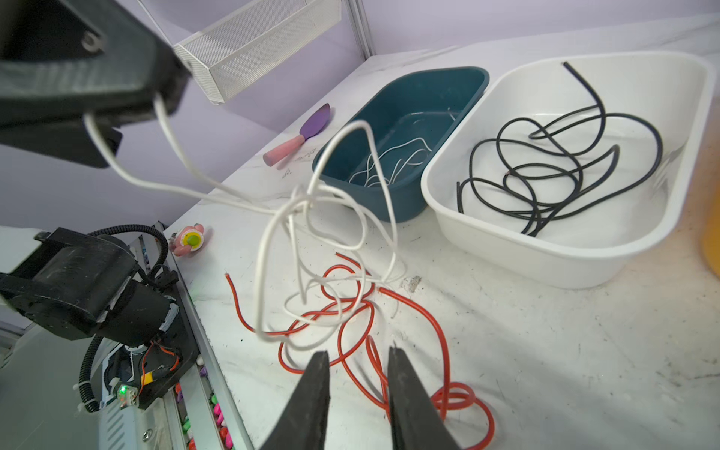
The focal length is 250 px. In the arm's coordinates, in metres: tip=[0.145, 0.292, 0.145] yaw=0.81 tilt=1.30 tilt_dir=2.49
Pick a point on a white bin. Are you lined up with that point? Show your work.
White bin: at (651, 85)
Going straight down, the gripper lands at: (423, 427)
Gap right in the image: about 0.277 m
Gap up in the image: about 0.222 m
Image right, in the arm's axes = (cos(yaw), sin(yaw)) = (cos(0.81), sin(0.81)) = (0.689, 0.724)
Image up, in the arm's axes = (-sin(yaw), cos(yaw)) = (-0.724, 0.689)
Move = gap right * image right + gap up * image up = 0.277 * (0.689, 0.724) + 0.222 * (-0.724, 0.689) = (0.030, 0.354) m
Goal = tip + move = (0.145, 0.292) + (0.030, 0.354) = (0.175, 0.646) m
Distance to move = sqrt(0.030^2 + 0.354^2) = 0.355 m
Lined up (within 0.02 m)? 0.355 >= 0.02, so no
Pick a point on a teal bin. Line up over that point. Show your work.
Teal bin: at (423, 104)
Going straight down, the gripper lands at: (423, 427)
Gap right in the image: about 0.090 m
Gap up in the image: about 0.393 m
Image right, in the arm's axes = (cos(yaw), sin(yaw)) = (cos(0.81), sin(0.81)) = (0.689, 0.724)
Image up, in the arm's axes = (-sin(yaw), cos(yaw)) = (-0.724, 0.689)
Move = gap right * image right + gap up * image up = 0.090 * (0.689, 0.724) + 0.393 * (-0.724, 0.689) = (-0.223, 0.336) m
Goal = tip + move = (0.145, 0.292) + (-0.223, 0.336) = (-0.078, 0.628) m
Distance to move = sqrt((-0.223)^2 + 0.336^2) = 0.403 m
Lined up to begin with (within 0.02 m)? 0.403 >= 0.02, so no
